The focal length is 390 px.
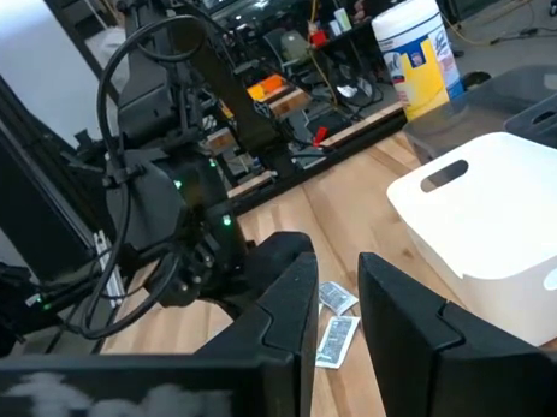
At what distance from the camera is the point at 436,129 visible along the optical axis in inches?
21.31

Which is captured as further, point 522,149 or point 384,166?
point 384,166

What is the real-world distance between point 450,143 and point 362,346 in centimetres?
33.1

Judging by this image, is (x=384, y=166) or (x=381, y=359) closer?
(x=381, y=359)

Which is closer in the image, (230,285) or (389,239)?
(230,285)

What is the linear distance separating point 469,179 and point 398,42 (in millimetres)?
315

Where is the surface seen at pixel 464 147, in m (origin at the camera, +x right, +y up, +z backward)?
(0.197, 0.065, -0.403)

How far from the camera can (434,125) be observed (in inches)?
21.31

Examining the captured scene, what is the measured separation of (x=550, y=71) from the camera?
474 mm

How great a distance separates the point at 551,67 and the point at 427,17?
0.207 m

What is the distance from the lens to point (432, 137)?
0.535m

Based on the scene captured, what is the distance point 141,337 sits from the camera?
22.57 inches

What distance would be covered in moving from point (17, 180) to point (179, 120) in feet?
11.248

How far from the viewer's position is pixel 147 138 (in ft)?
1.147

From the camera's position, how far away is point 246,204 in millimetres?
799

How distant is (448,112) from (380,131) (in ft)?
0.771

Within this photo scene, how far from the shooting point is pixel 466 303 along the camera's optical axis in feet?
1.043

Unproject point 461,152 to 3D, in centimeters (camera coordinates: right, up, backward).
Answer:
(19.4, 6.0, -40.4)

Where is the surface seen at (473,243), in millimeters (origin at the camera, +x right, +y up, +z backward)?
(199, -36, -388)

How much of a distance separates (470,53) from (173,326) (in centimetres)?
437.9

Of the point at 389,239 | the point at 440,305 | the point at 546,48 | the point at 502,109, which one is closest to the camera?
the point at 440,305

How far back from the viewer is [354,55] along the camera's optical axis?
392.2 cm

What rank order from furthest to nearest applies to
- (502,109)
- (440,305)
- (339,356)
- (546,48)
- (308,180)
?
(546,48), (308,180), (502,109), (339,356), (440,305)
